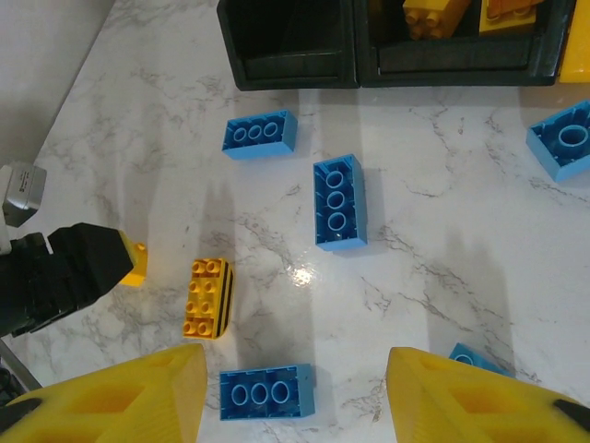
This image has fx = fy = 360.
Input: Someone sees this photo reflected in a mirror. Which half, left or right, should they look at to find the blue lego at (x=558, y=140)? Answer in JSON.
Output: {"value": "left"}
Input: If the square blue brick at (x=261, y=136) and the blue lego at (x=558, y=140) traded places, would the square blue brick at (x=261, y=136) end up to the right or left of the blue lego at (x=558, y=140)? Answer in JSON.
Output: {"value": "right"}
